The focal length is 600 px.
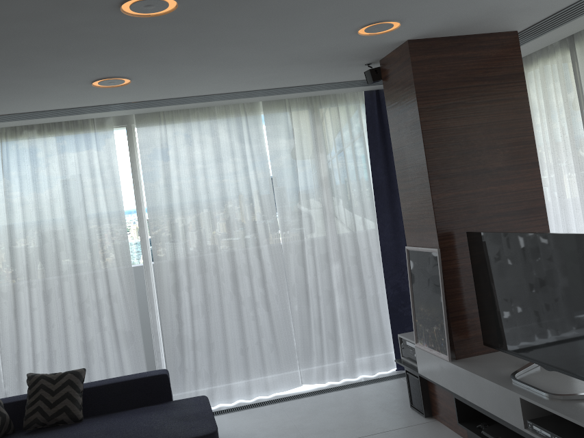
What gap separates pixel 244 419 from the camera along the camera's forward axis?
190 inches

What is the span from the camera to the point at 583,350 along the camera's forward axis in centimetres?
292

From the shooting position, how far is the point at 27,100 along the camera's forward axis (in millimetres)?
3989

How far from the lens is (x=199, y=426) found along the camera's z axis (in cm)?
392

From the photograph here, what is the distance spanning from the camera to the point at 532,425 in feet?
10.1

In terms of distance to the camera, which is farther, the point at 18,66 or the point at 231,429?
the point at 231,429

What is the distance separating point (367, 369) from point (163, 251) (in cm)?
209

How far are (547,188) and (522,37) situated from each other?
1468 mm

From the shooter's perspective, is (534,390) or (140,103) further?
(140,103)

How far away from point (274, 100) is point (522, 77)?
216 cm

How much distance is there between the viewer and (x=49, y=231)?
16.4ft

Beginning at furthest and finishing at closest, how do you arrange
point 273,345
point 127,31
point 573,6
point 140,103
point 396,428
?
point 273,345 > point 140,103 > point 396,428 > point 573,6 > point 127,31

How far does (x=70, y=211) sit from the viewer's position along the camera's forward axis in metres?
4.96

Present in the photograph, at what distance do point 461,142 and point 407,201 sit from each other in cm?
56

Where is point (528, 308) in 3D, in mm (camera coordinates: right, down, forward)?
(1256, 472, 3300)

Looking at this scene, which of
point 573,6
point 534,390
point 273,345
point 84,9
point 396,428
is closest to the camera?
point 84,9

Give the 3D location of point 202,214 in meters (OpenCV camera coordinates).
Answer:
(-0.78, -0.04, 5.21)

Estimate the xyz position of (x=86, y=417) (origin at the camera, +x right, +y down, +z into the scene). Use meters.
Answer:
(-1.48, 1.42, 4.40)

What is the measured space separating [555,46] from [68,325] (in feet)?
14.8

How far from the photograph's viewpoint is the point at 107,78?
3.70 m

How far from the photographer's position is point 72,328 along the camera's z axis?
5035 mm

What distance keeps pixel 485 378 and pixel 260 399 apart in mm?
2360

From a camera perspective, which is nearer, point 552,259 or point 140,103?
point 552,259
